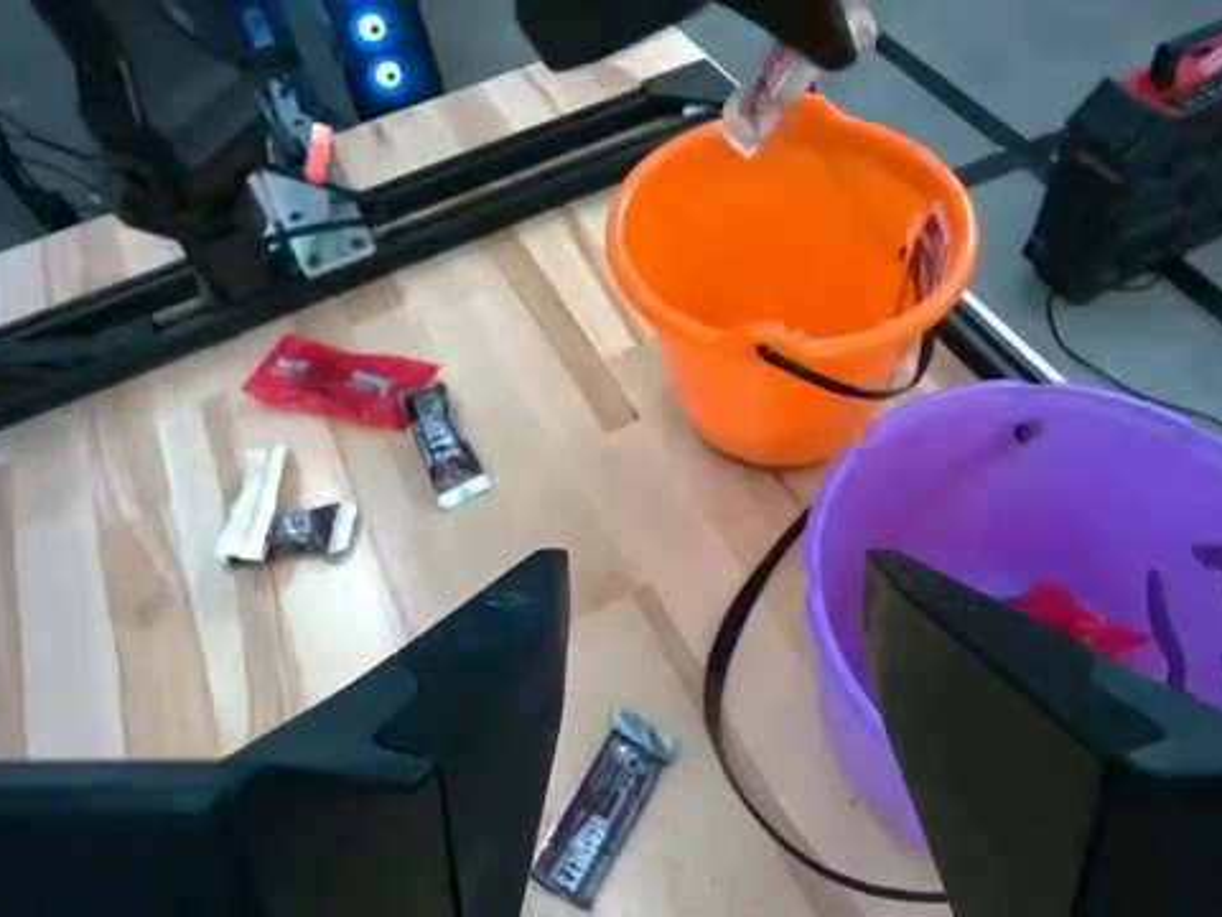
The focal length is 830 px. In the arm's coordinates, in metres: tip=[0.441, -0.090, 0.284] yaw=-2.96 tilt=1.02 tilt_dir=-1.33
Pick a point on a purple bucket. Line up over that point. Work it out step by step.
Purple bucket: pixel (1022, 482)
Where the gripper would land: below the image
Offset right in the image ≈ 0.125 m
Offset up in the image ≈ 0.154 m
Image right, in the arm's axes = (cos(yaw), sin(yaw)) = (cos(-2.96), sin(-2.96)) = (-0.984, -0.181)
Image up, in the arm's axes = (-sin(yaw), cos(yaw)) = (0.181, -0.984)
Move = offset right * image right + offset up * image up = 0.125 * (-0.984, -0.181) + 0.154 * (0.181, -0.984) = (-0.095, -0.174) m
New position = tip + move = (0.441, -0.090) + (-0.095, -0.174) = (0.346, -0.264) m
Length of the move = sqrt((-0.095)^2 + (-0.174)^2) = 0.198 m
Lined up before the move (within 0.02 m)? 0.198 >= 0.02, so no
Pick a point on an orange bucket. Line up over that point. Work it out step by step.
Orange bucket: pixel (767, 245)
Where the gripper would land: below the image
Offset right in the image ≈ 0.031 m
Offset up in the image ≈ 0.332 m
Image right, in the arm's axes = (cos(yaw), sin(yaw)) = (cos(-2.96), sin(-2.96)) = (-0.984, -0.181)
Image up, in the arm's axes = (-sin(yaw), cos(yaw)) = (0.181, -0.984)
Move = offset right * image right + offset up * image up = 0.031 * (-0.984, -0.181) + 0.332 * (0.181, -0.984) = (0.030, -0.332) m
New position = tip + move = (0.441, -0.090) + (0.030, -0.332) = (0.471, -0.422) m
Length of the move = sqrt(0.030^2 + (-0.332)^2) = 0.333 m
Lined up before the move (within 0.02 m)? 0.333 >= 0.02, so no
